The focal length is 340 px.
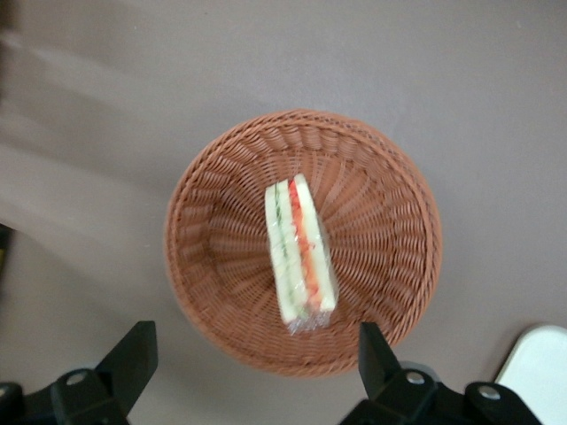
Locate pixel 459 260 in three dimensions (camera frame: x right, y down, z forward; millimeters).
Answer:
(207, 52, 407)

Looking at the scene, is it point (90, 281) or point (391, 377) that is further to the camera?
point (90, 281)

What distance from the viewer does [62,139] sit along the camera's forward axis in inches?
16.35

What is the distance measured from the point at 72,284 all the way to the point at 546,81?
61.3cm

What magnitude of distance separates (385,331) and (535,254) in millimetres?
202

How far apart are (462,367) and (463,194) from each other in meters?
0.220

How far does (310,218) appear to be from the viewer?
0.332m

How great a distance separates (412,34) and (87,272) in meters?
0.484

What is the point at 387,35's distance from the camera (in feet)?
1.209

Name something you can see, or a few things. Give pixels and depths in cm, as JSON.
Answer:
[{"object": "sandwich", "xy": [300, 257], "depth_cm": 31.4}]

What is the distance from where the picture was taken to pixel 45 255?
44.5 cm

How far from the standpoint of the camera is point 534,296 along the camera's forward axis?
408 millimetres

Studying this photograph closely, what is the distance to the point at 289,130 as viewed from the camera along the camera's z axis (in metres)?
0.349

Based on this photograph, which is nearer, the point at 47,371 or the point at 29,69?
the point at 29,69

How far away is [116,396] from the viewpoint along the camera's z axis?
114 mm

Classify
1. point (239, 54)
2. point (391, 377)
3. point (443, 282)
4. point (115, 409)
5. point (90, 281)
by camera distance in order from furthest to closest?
1. point (90, 281)
2. point (443, 282)
3. point (239, 54)
4. point (391, 377)
5. point (115, 409)

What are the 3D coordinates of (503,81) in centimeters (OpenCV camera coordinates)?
(23.5, -14.6, 36.9)

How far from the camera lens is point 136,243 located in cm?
43.3
